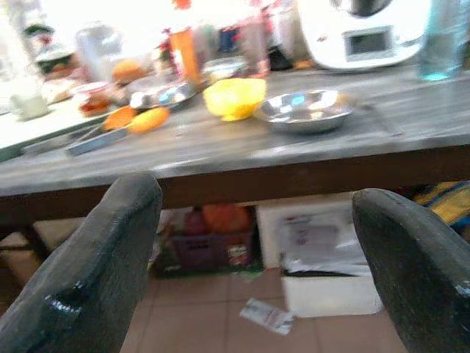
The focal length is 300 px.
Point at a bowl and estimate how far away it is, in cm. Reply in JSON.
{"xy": [232, 98], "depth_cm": 51.2}
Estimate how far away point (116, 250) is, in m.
0.065
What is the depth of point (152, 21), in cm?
96.5
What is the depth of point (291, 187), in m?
0.431
